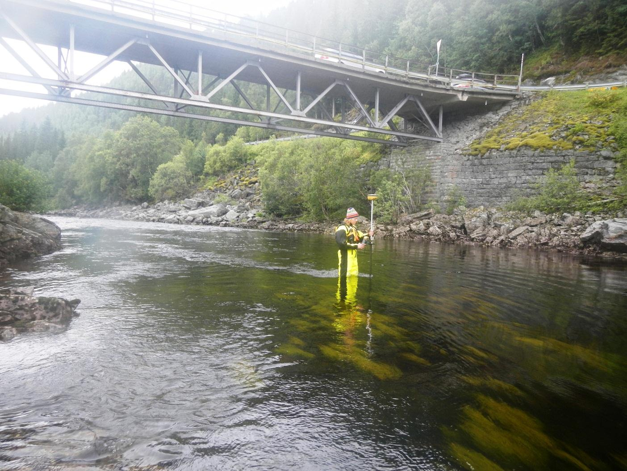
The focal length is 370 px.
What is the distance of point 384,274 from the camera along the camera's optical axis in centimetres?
1361

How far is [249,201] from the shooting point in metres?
56.3

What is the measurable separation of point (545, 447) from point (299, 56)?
23661mm

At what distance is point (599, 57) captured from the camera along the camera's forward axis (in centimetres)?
3881

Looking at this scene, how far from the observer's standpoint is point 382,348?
6.28 metres

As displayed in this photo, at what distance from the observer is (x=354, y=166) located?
39156mm

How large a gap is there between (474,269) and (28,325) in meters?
14.5

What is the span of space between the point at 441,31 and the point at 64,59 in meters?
58.1

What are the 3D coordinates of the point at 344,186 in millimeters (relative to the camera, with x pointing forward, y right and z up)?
(38500, 3201, 5093)

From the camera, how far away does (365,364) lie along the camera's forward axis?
5.61 m

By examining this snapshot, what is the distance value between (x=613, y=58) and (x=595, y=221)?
2563 centimetres

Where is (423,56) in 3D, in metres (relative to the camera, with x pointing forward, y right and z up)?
(61.53, 18.33, 29.87)

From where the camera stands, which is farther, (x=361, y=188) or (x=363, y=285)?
(x=361, y=188)

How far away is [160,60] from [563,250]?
25763 millimetres

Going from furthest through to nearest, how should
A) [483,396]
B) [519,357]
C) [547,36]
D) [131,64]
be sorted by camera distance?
[547,36] → [131,64] → [519,357] → [483,396]

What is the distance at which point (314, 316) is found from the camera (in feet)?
26.6

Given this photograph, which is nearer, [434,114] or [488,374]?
[488,374]

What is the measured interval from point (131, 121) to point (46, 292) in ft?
246

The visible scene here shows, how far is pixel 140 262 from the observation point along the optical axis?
49.8 feet

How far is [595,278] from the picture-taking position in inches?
534

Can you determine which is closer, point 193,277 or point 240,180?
point 193,277

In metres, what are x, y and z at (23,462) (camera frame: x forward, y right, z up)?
(3.27, -2.58, -2.02)

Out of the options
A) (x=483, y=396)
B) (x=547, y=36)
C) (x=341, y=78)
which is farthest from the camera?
(x=547, y=36)
